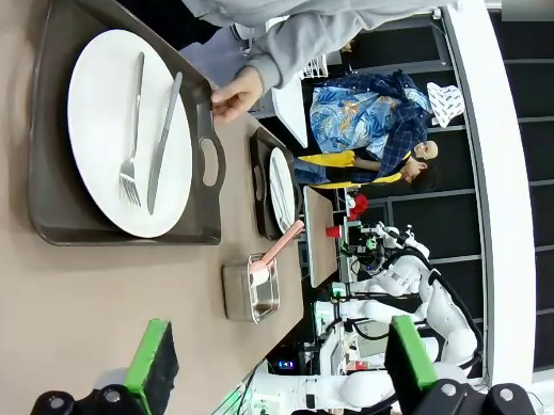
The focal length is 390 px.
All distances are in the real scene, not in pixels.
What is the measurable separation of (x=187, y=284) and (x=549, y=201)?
476.8cm

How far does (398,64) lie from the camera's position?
4.944 m

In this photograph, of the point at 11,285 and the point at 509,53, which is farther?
the point at 509,53

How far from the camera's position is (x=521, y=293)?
12.778 ft

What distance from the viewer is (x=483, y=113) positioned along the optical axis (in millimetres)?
4221

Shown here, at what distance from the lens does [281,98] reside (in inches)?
55.71

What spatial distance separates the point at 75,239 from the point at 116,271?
0.092 meters

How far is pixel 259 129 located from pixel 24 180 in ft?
2.430

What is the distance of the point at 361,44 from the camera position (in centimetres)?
509.8

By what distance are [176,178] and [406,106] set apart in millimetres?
1545

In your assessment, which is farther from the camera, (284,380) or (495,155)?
(495,155)

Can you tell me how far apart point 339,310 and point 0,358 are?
7.098 ft

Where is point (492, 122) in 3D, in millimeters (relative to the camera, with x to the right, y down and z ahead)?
(2634, -1061, 4171)

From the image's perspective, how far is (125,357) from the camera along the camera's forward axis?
392 mm

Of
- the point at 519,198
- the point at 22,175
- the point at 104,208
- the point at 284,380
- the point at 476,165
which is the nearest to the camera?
the point at 22,175

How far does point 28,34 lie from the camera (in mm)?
291

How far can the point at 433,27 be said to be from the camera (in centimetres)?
479.1

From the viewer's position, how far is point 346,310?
2.242 meters

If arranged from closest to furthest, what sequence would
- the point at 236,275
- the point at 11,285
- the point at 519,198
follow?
the point at 11,285, the point at 236,275, the point at 519,198

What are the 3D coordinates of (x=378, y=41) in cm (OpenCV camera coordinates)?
(143.1, -236.3, 502.8)

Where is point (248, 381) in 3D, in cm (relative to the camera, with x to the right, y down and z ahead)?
(-8.7, 52.4, 108.8)

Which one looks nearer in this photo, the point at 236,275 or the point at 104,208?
the point at 104,208

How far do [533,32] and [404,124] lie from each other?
4.073m
